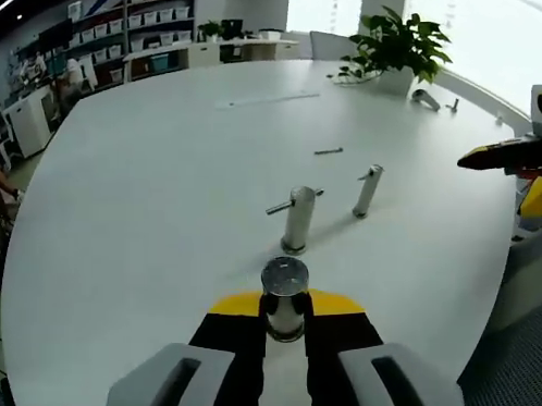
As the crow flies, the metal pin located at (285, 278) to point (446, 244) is 0.24 m.
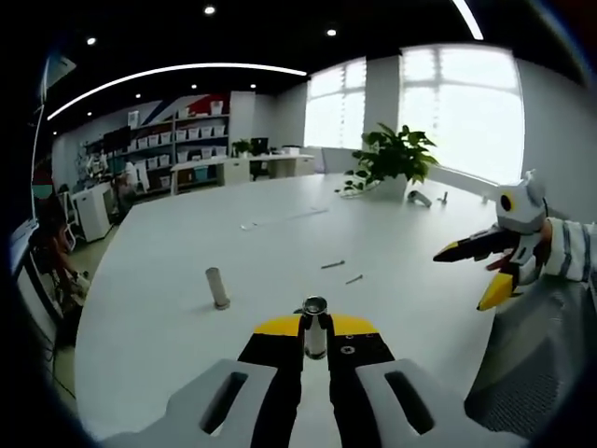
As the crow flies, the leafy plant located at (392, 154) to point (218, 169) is 3.08 m.
